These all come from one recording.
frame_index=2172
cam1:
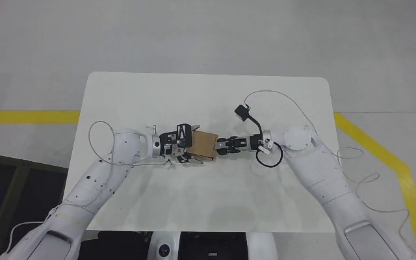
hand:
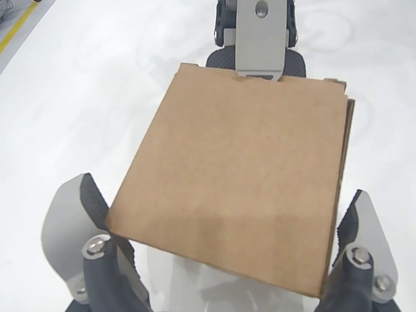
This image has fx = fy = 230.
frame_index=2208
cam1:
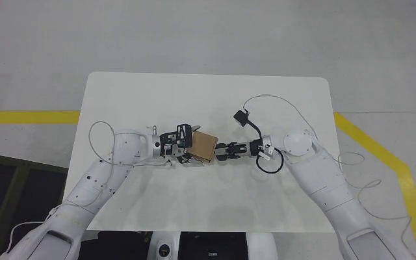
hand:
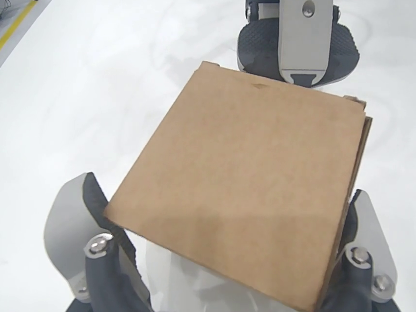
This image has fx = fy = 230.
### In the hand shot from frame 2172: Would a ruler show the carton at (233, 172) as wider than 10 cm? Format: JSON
{"result": false}

